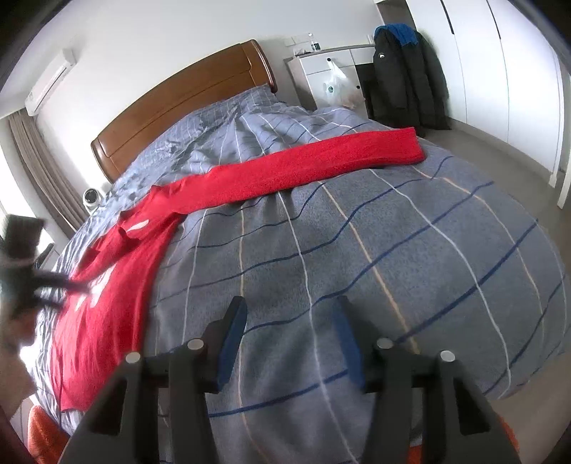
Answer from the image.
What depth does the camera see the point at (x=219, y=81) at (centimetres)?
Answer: Approximately 129.1 cm.
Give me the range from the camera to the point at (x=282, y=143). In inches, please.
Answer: Roughly 13.2 in.
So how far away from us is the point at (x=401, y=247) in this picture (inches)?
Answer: I'd say 5.0 in.
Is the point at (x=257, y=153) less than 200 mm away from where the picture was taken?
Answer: No
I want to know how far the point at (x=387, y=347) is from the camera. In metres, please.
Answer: Estimated at 0.070 m.
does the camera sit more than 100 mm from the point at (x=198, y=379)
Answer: No
